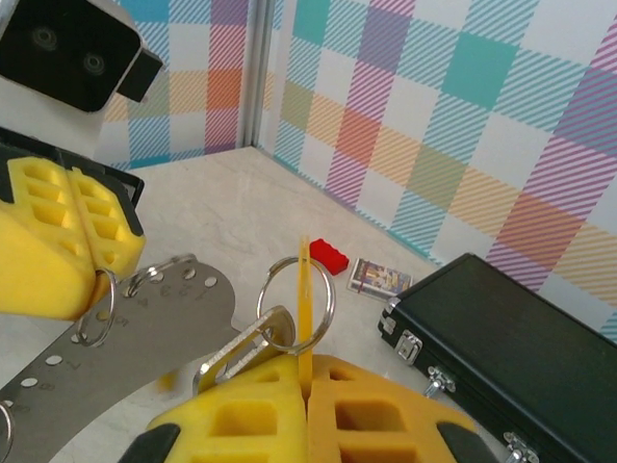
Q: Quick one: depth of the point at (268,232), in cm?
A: 68.2 cm.
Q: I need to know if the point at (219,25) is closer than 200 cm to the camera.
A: Yes.
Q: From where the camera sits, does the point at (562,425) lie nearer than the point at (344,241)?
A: Yes.
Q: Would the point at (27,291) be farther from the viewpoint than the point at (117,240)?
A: No.
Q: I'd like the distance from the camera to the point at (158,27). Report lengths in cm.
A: 72.5 cm.
